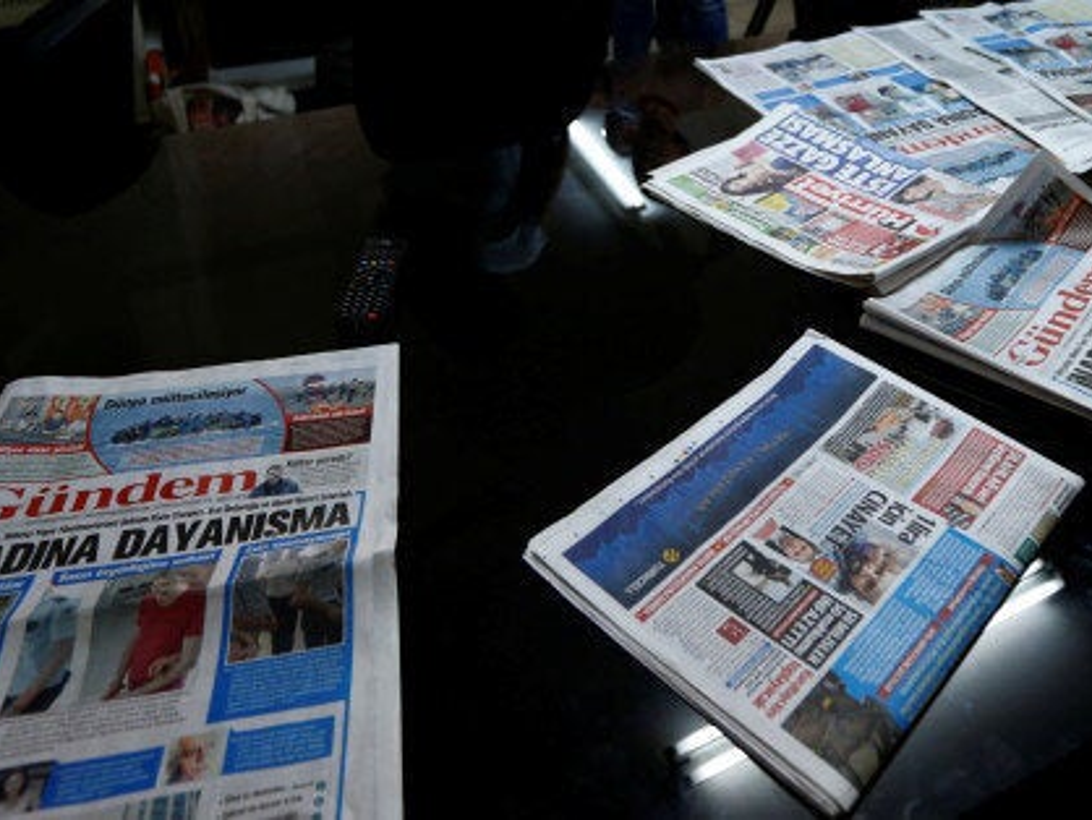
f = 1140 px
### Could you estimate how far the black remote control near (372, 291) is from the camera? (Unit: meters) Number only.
1.048

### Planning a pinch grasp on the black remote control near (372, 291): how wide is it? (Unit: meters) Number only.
0.042

